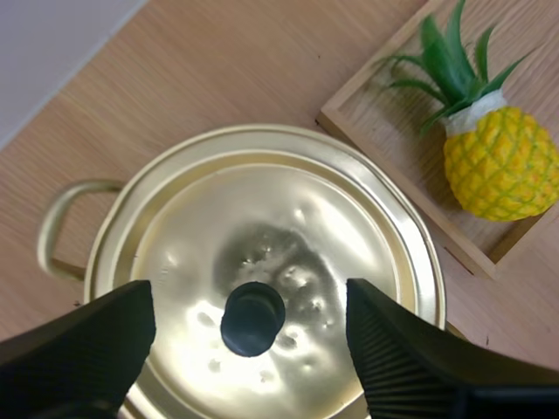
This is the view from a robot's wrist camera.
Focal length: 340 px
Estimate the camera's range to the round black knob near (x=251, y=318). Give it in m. 0.14 m.
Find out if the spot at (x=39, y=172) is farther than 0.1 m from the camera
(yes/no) Yes.
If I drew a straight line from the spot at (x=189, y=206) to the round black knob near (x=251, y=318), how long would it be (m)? 0.06 m.
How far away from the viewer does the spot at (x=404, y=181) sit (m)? 0.22 m.
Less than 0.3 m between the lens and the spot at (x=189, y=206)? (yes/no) Yes.
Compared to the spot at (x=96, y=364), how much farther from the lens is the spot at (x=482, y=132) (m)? 0.10 m.
